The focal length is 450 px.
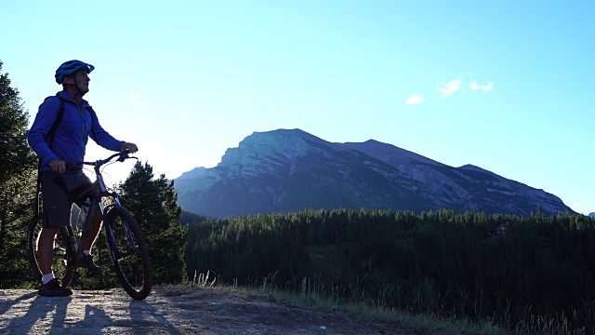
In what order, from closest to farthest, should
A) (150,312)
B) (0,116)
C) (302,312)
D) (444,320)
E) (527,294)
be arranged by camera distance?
(150,312) → (302,312) → (444,320) → (0,116) → (527,294)

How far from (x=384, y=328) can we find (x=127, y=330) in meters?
3.18

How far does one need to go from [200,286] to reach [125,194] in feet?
75.8

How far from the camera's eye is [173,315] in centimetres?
494

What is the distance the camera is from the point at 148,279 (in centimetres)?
539

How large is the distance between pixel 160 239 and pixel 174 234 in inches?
72.9

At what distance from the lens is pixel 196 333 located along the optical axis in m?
4.29

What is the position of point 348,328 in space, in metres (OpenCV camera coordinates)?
(0.61, 1.94, 5.48)

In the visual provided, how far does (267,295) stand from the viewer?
7.00 meters

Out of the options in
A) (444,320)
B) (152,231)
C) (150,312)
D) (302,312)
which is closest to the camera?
(150,312)

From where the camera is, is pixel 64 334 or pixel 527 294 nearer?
pixel 64 334

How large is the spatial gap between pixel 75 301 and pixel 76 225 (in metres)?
1.01

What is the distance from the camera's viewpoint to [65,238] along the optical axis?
238 inches

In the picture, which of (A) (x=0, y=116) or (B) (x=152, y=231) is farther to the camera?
(B) (x=152, y=231)

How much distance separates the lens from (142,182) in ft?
96.7

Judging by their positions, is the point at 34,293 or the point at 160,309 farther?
the point at 34,293

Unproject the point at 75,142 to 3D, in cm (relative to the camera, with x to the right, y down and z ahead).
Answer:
(-287, -32, 587)

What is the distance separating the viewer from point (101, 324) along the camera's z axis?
4.36 m

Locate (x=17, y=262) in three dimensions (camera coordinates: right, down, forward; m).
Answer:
(-11.11, 3.78, 17.95)

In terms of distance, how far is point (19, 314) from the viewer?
4.66 meters

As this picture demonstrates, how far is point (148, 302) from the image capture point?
5664 millimetres

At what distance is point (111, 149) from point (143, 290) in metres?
2.01

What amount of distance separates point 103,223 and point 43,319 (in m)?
1.51
